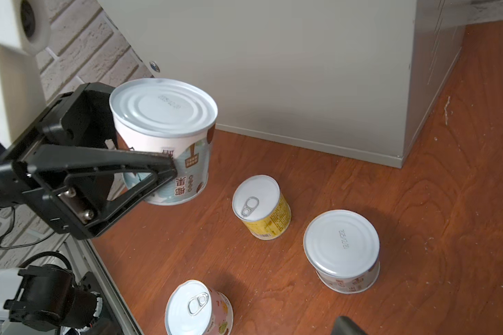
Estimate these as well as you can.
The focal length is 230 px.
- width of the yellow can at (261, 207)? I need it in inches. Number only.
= 2.6
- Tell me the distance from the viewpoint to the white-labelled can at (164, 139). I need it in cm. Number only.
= 14.4
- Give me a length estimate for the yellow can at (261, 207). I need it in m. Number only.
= 0.097
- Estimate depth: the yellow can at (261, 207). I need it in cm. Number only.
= 33.3
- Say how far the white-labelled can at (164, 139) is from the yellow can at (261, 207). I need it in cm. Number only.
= 21.5
